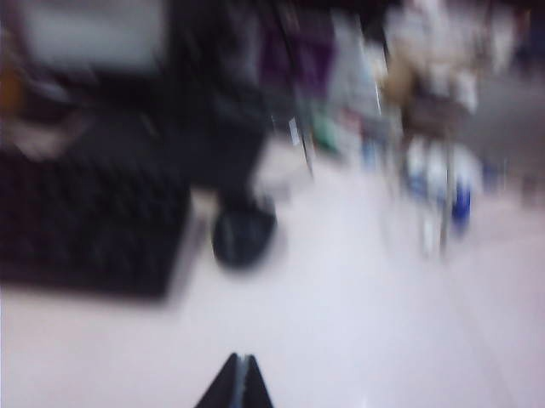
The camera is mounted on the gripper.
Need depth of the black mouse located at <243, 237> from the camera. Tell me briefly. Depth: 355 millimetres.
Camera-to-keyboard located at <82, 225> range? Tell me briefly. Close to 315 millimetres.
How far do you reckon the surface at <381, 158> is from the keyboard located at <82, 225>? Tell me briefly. 460 millimetres or so.
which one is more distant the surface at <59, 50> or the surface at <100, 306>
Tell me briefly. The surface at <59, 50> sits farther back.
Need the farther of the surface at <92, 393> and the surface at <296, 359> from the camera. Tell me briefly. Farther: the surface at <296, 359>
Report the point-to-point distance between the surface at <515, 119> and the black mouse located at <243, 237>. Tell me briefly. It's about 528 millimetres.
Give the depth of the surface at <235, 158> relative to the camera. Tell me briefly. About 519 millimetres from the camera.
